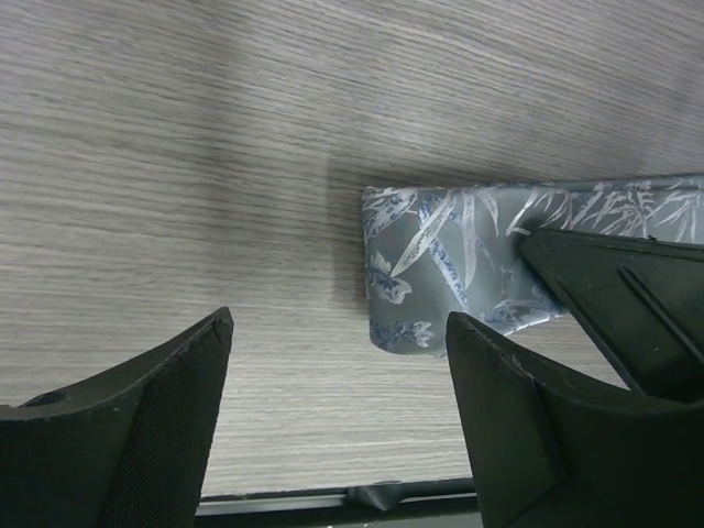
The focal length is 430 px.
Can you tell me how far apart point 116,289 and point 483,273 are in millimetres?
142

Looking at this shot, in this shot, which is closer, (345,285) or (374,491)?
(345,285)

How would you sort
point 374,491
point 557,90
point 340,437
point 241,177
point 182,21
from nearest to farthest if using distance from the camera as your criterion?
1. point 182,21
2. point 241,177
3. point 557,90
4. point 340,437
5. point 374,491

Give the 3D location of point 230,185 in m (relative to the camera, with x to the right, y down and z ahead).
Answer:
(-0.046, -0.031, 0.163)

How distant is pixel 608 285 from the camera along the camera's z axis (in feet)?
0.523

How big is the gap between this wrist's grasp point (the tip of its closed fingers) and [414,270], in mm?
32

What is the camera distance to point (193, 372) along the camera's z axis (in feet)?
0.352

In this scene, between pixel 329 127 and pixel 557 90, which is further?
pixel 557 90

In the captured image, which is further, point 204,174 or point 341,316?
point 341,316

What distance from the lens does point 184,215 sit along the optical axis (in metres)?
0.162

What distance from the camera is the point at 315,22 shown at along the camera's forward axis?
15.2cm

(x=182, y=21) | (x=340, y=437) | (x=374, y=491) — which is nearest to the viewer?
(x=182, y=21)

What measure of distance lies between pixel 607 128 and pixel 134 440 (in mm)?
228

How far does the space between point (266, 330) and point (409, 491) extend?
0.482 ft

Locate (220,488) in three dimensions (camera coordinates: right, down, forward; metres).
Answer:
(-0.065, 0.109, 0.210)

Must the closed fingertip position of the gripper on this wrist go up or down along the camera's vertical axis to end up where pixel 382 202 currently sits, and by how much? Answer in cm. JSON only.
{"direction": "up", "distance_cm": 4.1}

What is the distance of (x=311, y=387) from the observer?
8.11 inches

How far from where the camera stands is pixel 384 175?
0.590 feet

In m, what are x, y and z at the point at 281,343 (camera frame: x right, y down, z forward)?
(-0.032, 0.034, 0.193)

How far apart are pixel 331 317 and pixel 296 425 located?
0.195 feet

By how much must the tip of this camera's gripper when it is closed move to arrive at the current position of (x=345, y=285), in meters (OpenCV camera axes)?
(0.000, -0.010, 0.043)

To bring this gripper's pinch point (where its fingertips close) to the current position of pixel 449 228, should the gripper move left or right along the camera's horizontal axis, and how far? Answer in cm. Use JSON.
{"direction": "right", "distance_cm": 3.9}

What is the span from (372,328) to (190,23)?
0.124m

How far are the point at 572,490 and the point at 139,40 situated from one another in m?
0.167

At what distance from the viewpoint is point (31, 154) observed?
0.141m

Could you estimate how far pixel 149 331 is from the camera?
0.567 feet

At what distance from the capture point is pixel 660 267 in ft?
0.493
